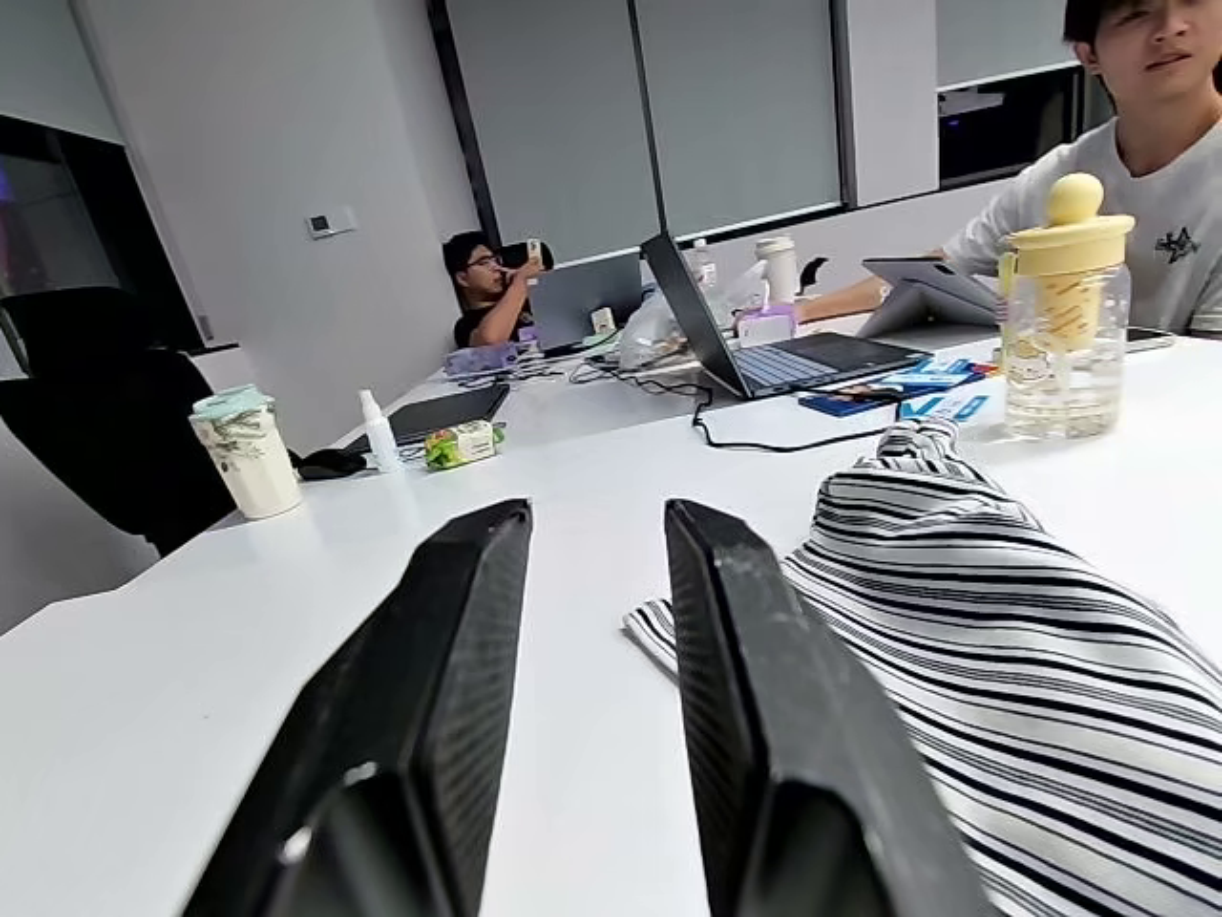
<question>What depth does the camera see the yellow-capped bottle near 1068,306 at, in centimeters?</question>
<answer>43.7 centimeters.</answer>
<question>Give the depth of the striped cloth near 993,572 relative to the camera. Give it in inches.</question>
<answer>10.4 inches.</answer>
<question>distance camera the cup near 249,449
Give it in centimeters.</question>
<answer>64.9 centimeters.</answer>
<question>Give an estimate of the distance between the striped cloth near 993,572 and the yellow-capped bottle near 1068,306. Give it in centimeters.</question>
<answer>29.9 centimeters.</answer>
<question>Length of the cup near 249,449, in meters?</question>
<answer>0.151 meters.</answer>
